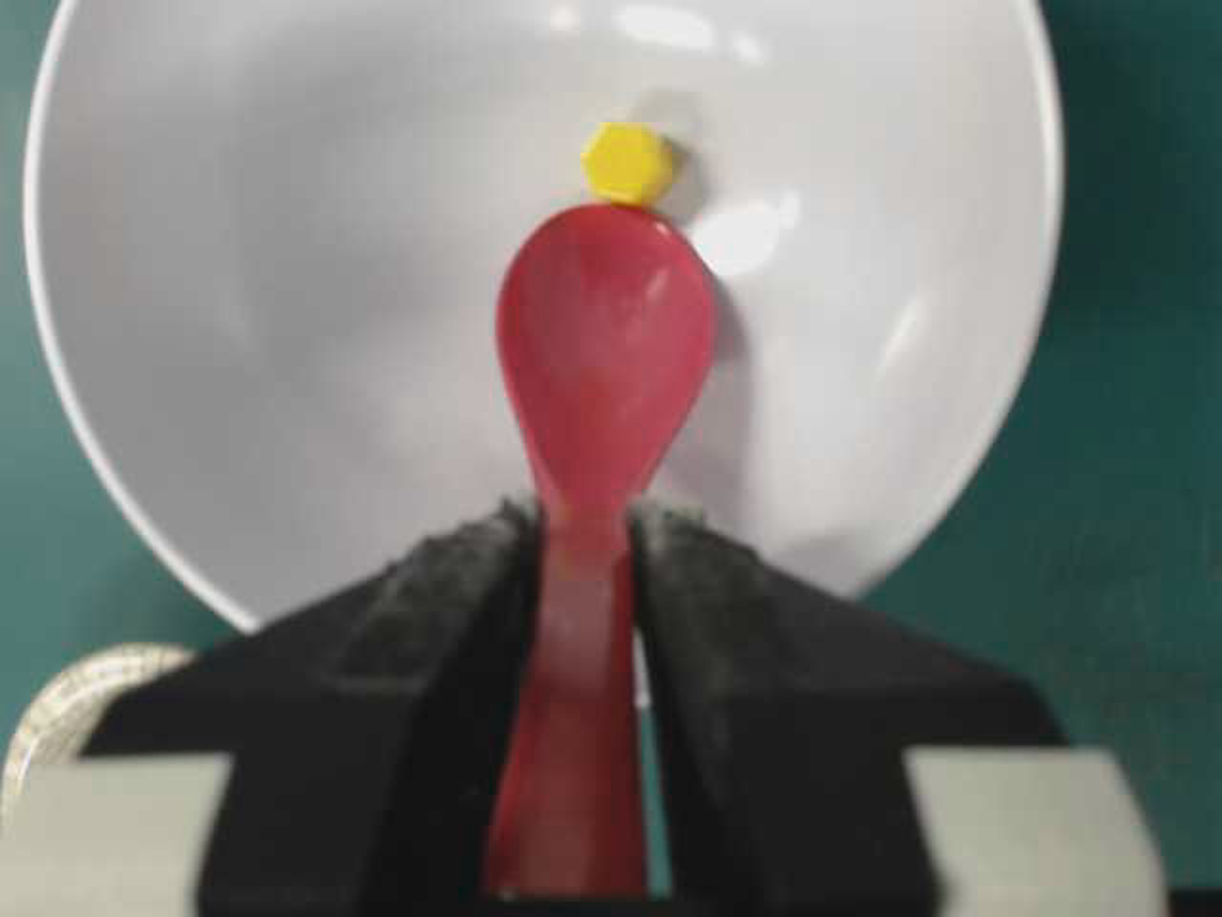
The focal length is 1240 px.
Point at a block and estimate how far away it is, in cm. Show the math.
Location: (627, 165)
Opposite edges: (580, 157), (679, 170)
Apparent size = sqrt((679 - 580)^2 + (170 - 157)^2) = 100 px
Physical size: about 1.8 cm
Depth = focal length * physical size / apparent size = 1240 * 1.8 / 100 = 22.3 cm
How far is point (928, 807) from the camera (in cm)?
6.9
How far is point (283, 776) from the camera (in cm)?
8.0
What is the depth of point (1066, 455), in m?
0.240
